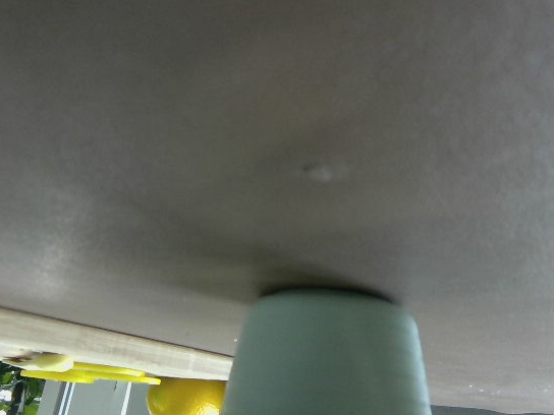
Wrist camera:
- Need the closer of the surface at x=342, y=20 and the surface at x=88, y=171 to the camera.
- the surface at x=342, y=20
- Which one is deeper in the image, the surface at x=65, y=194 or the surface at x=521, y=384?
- the surface at x=521, y=384
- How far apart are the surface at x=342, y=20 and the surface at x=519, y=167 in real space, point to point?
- roughly 3.8 cm
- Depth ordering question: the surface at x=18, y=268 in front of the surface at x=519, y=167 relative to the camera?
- no
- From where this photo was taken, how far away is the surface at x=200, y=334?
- roughly 27.1 cm
